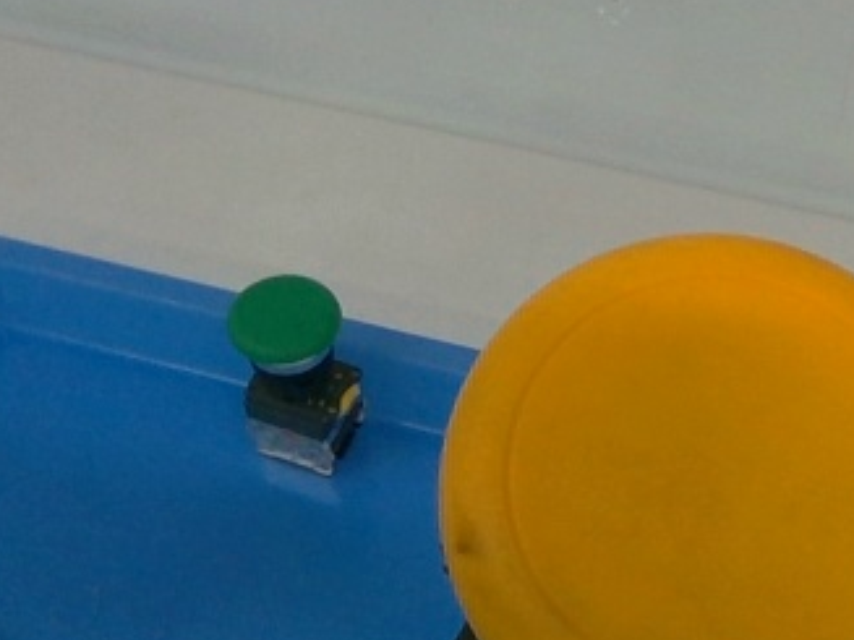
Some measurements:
(1) What does the green button @ (x=285, y=317) measure across? Spell it out.
Solution: three centimetres
(2) Which has the larger distance to the camera, the green button @ (x=285, y=317) or the yellow button @ (x=716, y=476)?
Solution: the green button
